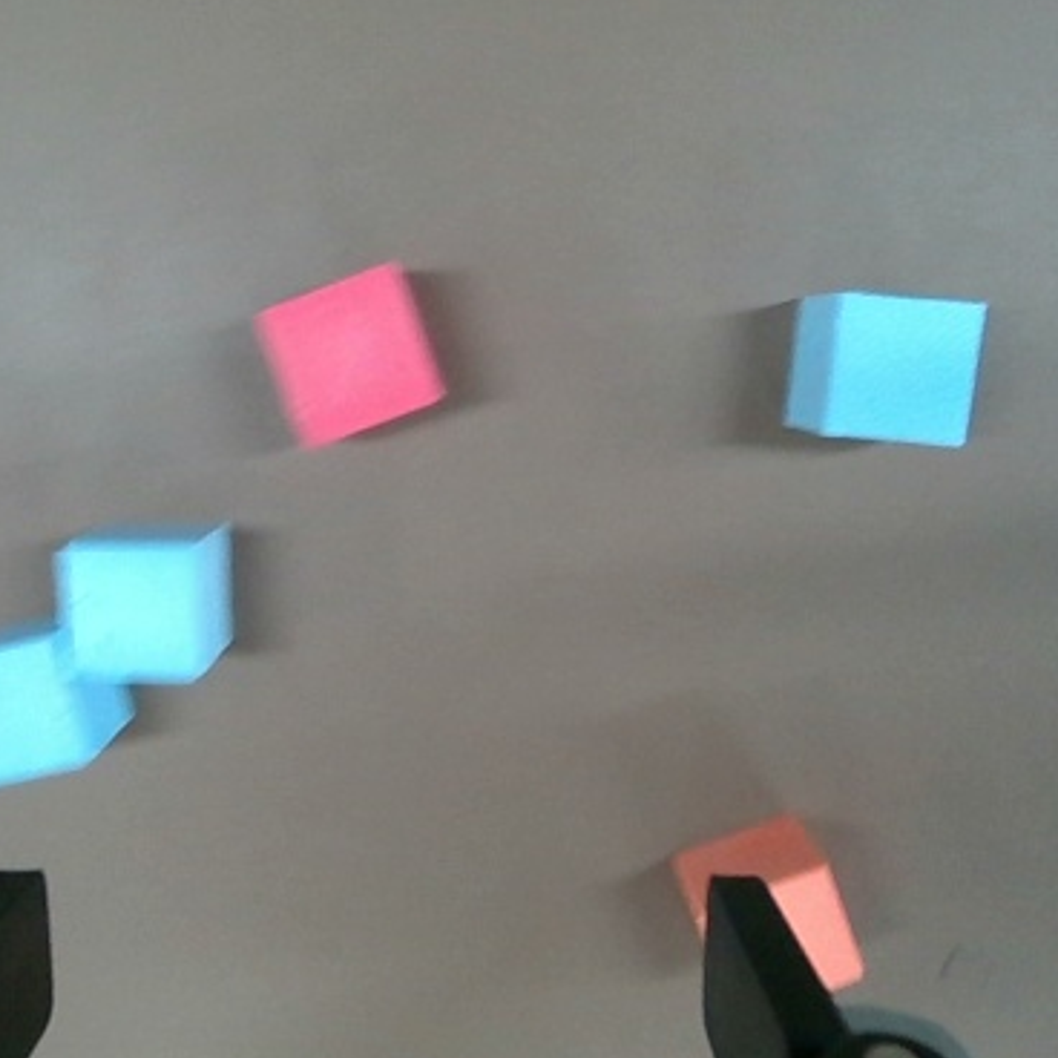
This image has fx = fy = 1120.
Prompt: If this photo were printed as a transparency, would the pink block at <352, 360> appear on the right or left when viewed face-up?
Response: left

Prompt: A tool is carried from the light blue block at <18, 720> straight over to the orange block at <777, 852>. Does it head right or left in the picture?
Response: right

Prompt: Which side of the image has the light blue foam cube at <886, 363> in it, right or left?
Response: right

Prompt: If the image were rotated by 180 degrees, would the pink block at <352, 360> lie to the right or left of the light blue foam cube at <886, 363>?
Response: right

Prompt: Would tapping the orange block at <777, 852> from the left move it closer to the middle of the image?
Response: no

